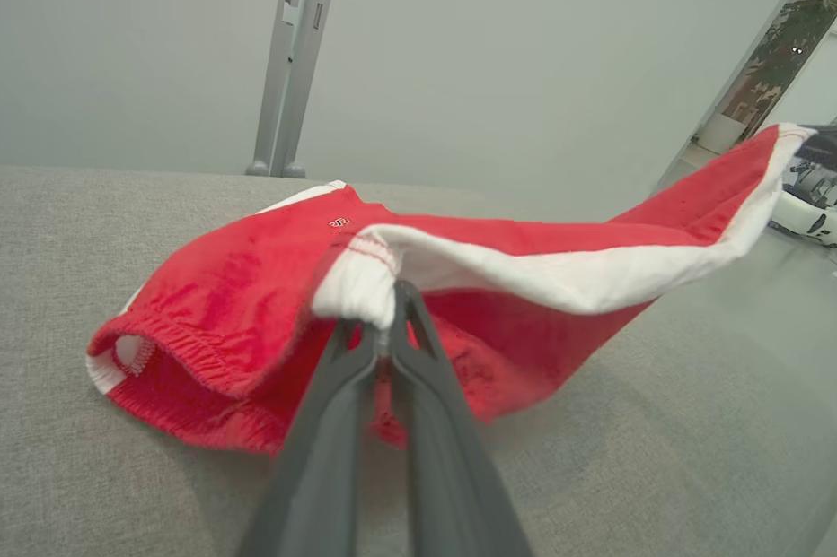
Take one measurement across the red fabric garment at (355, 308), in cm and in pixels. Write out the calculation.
True size ≈ 29.8 cm
Endpoints: (87, 349), (747, 250)
Size in the image = √((747 − 87)² + (349 − 250)²) = 667 px
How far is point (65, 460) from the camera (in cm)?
17.9
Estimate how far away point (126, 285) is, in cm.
26.4
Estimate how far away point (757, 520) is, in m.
0.288
